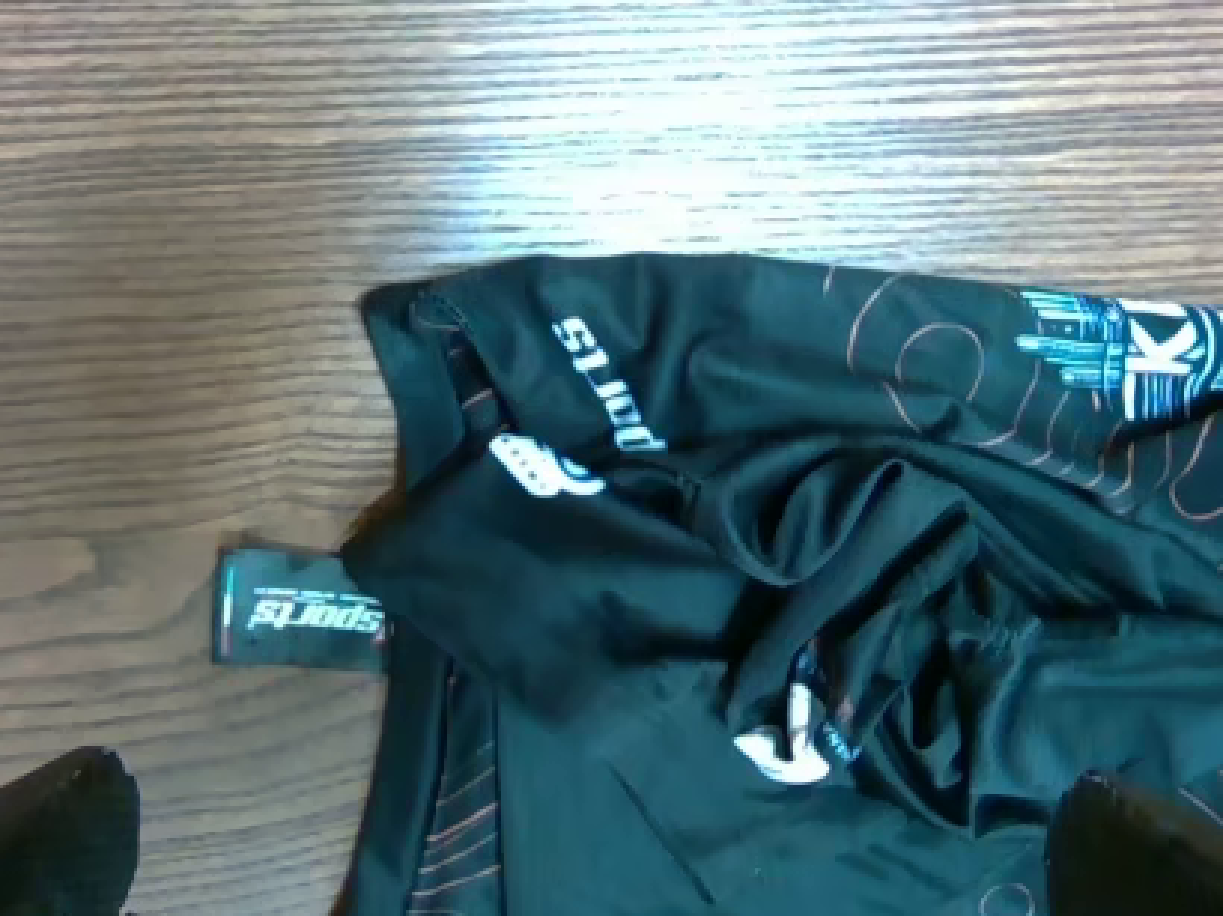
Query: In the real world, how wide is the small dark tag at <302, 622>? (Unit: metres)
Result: 0.040 metres wide.
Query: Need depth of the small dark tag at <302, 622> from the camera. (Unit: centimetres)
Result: 24.5 centimetres.
